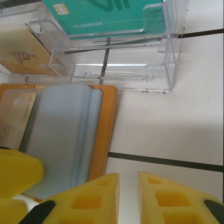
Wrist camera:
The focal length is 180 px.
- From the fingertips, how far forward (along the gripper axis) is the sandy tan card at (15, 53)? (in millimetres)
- About 108 mm.
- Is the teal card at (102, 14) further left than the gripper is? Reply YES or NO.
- YES.
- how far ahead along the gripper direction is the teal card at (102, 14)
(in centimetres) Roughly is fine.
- About 8 cm.
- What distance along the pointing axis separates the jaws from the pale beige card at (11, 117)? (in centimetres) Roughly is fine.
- About 10 cm.
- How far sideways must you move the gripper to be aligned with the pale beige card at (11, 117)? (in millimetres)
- Left: 118 mm.
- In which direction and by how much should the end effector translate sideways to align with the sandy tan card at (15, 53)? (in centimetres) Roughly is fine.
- Left: 10 cm.
